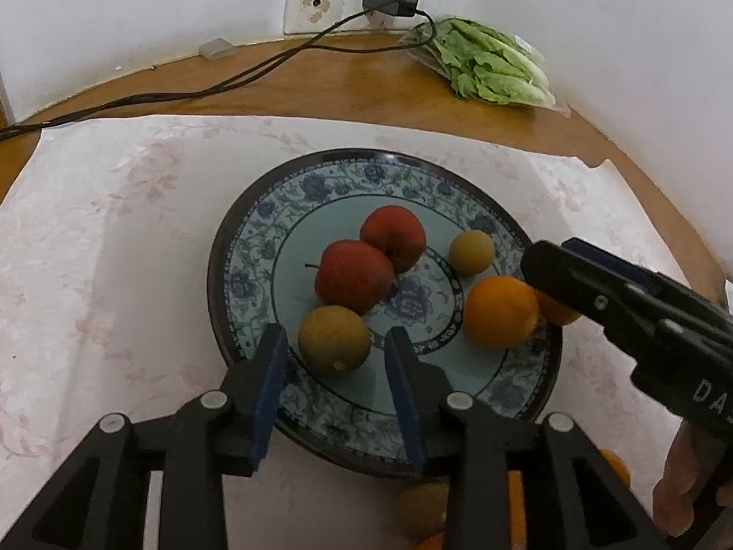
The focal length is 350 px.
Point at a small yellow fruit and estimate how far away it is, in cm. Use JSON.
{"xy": [333, 338], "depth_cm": 11.7}
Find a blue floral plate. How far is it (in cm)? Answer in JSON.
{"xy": [317, 200], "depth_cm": 18.4}
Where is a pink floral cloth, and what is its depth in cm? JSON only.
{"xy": [80, 314], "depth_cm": 12.5}
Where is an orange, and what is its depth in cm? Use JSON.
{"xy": [502, 312], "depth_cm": 13.4}
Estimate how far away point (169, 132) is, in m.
0.215
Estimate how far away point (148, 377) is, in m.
0.118
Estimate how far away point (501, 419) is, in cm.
6.9
